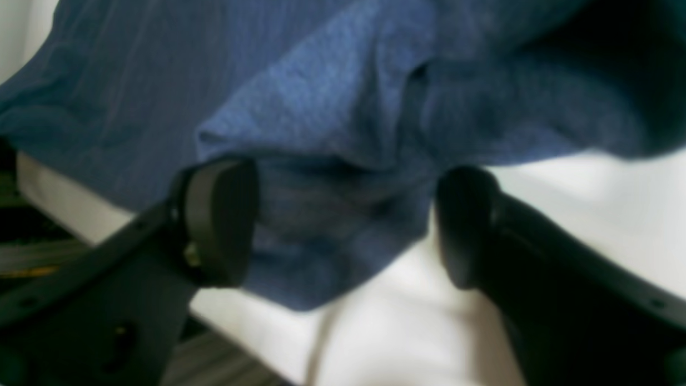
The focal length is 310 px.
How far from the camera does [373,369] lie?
15.4cm

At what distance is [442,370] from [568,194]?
0.091 m

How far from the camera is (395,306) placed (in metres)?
0.146

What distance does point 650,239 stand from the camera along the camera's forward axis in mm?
99

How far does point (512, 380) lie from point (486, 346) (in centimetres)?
1.5

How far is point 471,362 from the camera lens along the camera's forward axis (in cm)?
13.0

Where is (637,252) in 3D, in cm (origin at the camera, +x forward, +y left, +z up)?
(10.1, -10.0, -2.0)

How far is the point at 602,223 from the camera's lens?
0.106m

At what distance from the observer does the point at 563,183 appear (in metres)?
0.108

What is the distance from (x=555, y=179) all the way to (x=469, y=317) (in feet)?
0.217

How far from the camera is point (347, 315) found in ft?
0.517

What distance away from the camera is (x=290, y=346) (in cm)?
17.9

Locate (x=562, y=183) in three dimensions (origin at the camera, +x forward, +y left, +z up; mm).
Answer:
(108, -78, 3)

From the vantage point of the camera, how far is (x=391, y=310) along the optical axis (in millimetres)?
147

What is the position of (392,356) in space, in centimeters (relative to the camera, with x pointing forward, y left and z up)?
(14.8, -2.4, -8.0)
